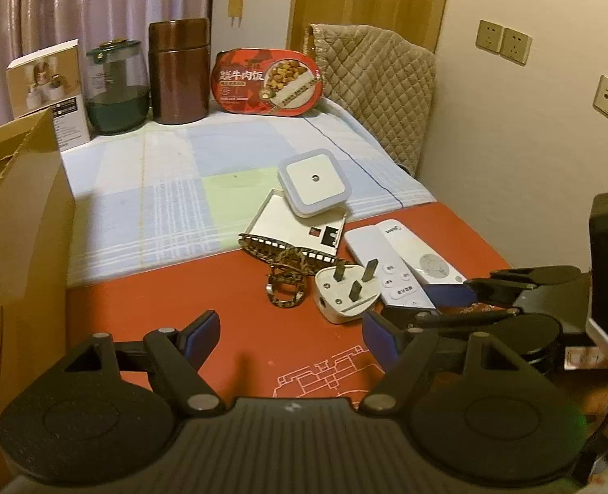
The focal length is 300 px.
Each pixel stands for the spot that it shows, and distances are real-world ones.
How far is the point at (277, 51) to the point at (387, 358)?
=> The distance is about 54.3 centimeters.
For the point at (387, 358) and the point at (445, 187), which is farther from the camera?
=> The point at (445, 187).
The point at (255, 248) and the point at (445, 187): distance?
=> ~82.0 centimeters
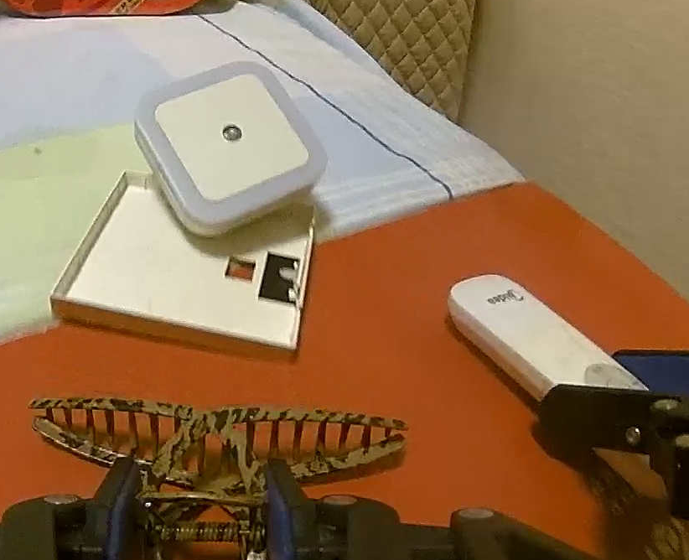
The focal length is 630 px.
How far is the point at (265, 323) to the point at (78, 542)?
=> The distance is about 13.4 centimeters.
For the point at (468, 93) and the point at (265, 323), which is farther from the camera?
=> The point at (468, 93).
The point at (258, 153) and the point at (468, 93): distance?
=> ~77.4 centimeters
